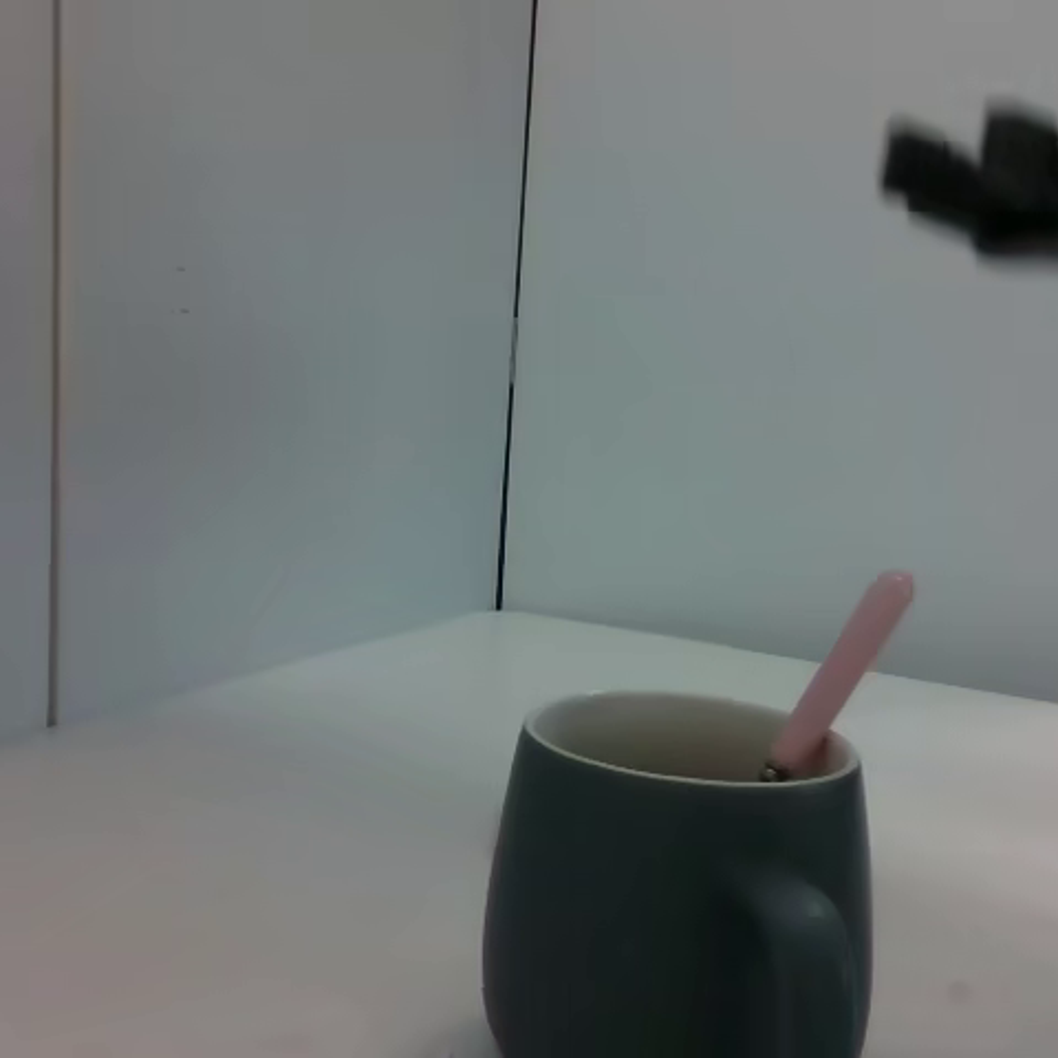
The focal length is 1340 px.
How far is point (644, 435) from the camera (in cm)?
90.0
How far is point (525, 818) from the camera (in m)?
0.311
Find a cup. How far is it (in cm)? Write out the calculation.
Pixel: (671, 900)
Edge pixels: (492, 876), (867, 876)
Span in pixels = 867 − 492 = 375 px
Real span ≈ 8.5 cm
Distance from the camera = focal length × real span ÷ span in pixels = 1340 × 8.5 ÷ 375 = 30.4 cm
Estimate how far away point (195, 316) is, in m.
0.662
